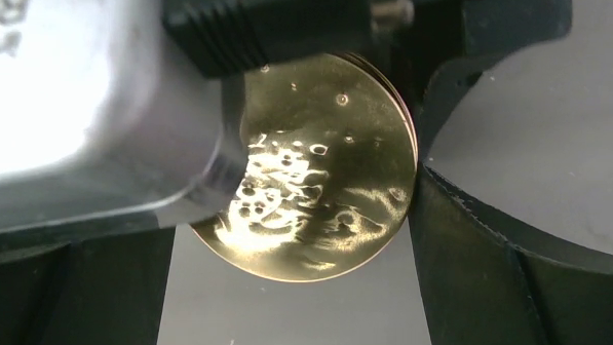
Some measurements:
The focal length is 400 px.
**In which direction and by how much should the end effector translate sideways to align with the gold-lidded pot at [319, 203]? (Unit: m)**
right 0.008 m

